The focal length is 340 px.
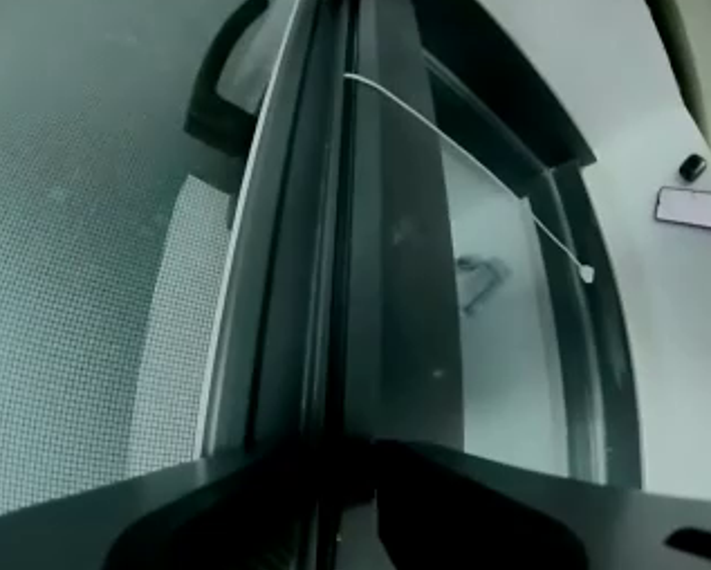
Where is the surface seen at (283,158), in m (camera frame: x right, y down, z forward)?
(-0.029, -0.053, 0.134)

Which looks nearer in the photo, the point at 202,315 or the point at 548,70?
the point at 202,315

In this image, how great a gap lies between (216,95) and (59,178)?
97 mm

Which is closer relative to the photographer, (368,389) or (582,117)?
(368,389)

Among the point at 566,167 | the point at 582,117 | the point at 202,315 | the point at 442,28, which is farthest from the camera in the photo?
the point at 566,167

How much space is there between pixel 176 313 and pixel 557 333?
0.74m

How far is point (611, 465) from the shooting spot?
51.0 centimetres

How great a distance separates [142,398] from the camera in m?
0.14

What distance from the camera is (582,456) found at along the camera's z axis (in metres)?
0.54

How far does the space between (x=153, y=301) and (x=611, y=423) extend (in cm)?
75.6

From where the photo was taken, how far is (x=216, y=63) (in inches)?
6.73

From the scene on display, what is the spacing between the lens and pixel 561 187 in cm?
79.4

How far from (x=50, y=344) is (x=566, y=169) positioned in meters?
1.03

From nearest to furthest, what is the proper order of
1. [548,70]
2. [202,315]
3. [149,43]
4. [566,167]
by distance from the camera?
1. [202,315]
2. [149,43]
3. [548,70]
4. [566,167]

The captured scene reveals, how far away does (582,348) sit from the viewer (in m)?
0.63

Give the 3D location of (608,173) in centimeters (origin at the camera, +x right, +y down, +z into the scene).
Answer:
(63.5, -27.6, 72.2)

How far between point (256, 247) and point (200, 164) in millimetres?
107

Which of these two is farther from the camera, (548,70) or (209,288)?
(548,70)

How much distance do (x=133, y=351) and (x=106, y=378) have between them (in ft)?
0.06

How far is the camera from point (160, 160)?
174 millimetres

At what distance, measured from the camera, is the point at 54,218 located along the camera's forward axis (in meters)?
0.13

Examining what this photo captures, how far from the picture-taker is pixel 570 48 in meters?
0.55

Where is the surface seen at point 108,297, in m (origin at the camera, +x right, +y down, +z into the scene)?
(-0.119, 0.006, 0.141)
